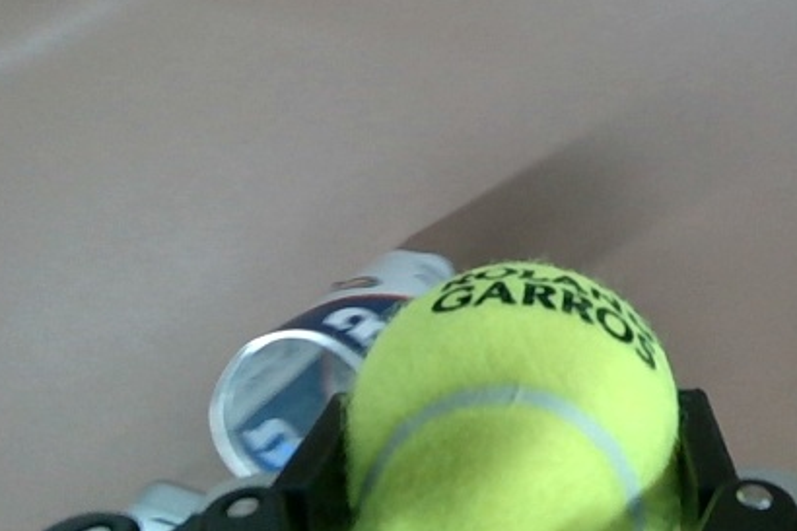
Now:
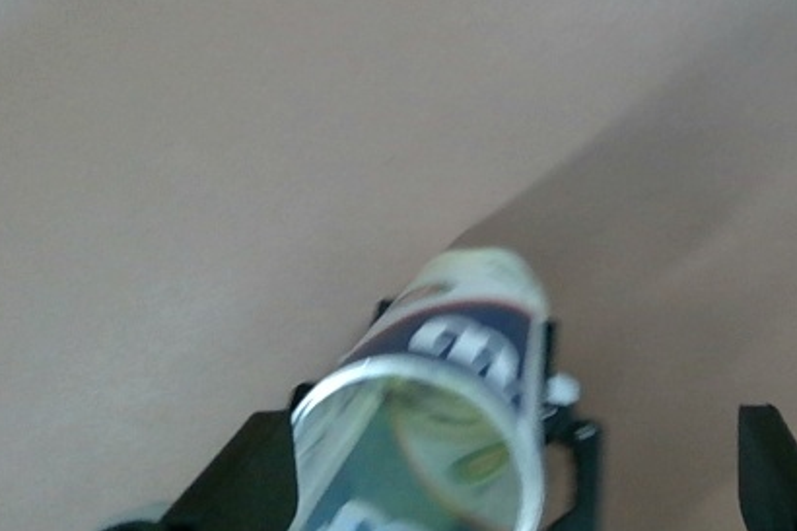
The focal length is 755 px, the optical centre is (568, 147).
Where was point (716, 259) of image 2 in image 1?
[607, 287]
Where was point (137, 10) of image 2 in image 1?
[185, 30]
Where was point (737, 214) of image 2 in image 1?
[629, 255]
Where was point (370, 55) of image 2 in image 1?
[357, 90]
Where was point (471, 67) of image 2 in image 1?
[434, 110]
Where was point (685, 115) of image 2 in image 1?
[597, 171]
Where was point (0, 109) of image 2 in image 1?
[76, 92]
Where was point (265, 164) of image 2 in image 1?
[268, 162]
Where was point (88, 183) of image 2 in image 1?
[134, 157]
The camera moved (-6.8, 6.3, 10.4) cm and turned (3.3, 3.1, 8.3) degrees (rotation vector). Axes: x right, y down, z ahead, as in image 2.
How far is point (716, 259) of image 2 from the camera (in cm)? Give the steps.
Same point in image 1: (607, 287)
Lens distortion: small
Without the rotation = (607, 287) rotated by (-3.3, -3.1, -8.3) degrees = (590, 328)
Shift in x = 590 - 716 = -126 px
Pixels from centre = 590 - 568 = 22 px
Depth = (focal length * move right - pixels from centre * move ahead) / shift = (755 * (-6.8) - 22 * 10.4) / (-126) = (-5134 - 228.8) / (-126) = -5362.8 / (-126) = 42.6 cm
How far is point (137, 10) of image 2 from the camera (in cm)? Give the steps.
Same point in image 1: (185, 30)
Lens distortion: small
Without the rotation = (185, 30) rotated by (-3.3, -3.1, -8.3) degrees = (124, 132)
Shift in y = 132 - 10 = 122 px
Pixels from centre = 132 - 147 = -15 px
Depth = (focal length * move down - pixels from centre * move ahead) / shift = (755 * 6.3 - (-15) * 10.4) / 122 = (4756.5 - (-156)) / 122 = 4912.5 / 122 = 40.3 cm
